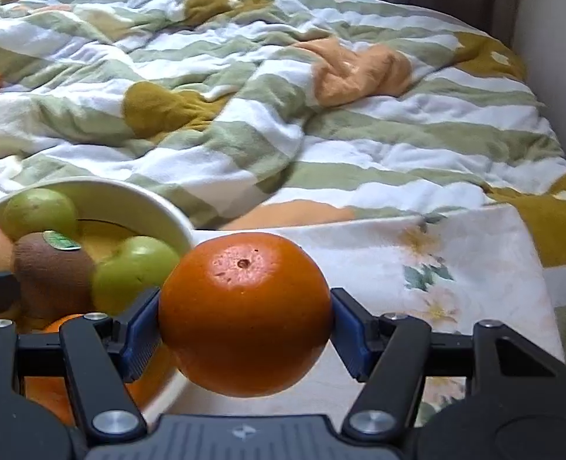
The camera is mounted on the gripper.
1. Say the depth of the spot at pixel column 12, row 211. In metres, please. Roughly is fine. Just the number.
0.23
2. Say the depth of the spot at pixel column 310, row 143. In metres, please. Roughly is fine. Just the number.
0.65
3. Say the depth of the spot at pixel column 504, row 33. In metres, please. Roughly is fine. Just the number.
1.03
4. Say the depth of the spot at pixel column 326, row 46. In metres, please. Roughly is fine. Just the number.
0.74
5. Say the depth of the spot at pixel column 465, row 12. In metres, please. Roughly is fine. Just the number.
1.08
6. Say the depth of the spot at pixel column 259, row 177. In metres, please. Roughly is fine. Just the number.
0.54
